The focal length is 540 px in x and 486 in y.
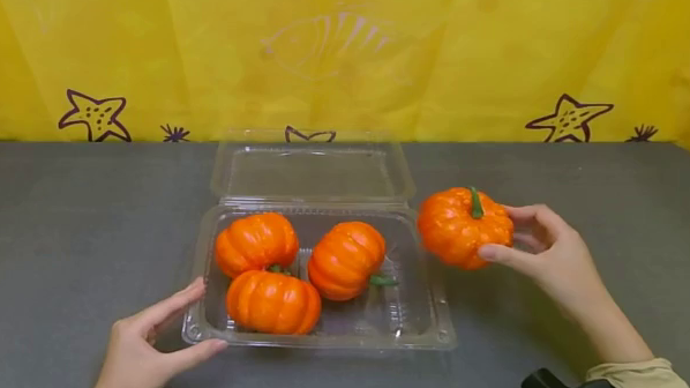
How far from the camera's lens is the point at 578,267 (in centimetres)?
47.4

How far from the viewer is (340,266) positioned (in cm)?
50.1

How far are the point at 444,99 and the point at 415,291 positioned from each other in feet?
0.960

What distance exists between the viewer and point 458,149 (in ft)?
2.424

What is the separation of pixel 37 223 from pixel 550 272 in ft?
1.738

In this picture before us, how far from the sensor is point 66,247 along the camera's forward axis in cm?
56.2

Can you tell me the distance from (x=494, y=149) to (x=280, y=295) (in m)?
0.418

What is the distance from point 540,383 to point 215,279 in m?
0.297

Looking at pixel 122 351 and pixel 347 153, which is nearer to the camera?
pixel 122 351

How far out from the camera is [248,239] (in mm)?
501

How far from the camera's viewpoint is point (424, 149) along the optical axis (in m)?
0.733

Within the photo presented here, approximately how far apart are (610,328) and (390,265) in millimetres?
202

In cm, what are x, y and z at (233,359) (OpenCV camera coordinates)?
(-10.3, 17.0, 50.1)

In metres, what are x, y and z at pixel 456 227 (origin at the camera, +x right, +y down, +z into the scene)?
(0.095, 0.031, 0.487)

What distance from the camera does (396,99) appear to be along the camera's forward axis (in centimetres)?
70.2

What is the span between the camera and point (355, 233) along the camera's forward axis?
51.6cm

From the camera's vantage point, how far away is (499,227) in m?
0.499

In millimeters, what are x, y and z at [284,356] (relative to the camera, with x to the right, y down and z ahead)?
(-58, 168, 511)

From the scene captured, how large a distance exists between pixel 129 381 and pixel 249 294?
119mm
